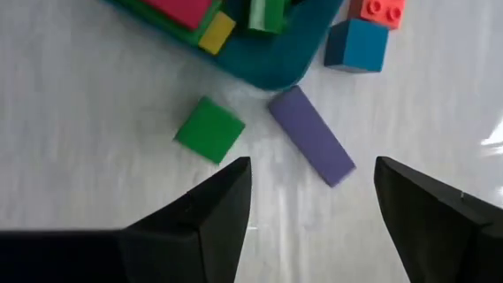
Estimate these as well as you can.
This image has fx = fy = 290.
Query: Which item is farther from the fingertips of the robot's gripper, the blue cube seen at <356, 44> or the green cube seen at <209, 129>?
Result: blue cube
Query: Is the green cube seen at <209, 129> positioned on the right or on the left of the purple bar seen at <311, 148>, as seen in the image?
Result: left
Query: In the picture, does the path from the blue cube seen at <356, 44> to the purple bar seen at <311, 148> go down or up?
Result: down
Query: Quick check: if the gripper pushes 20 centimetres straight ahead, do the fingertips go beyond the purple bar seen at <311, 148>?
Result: Yep
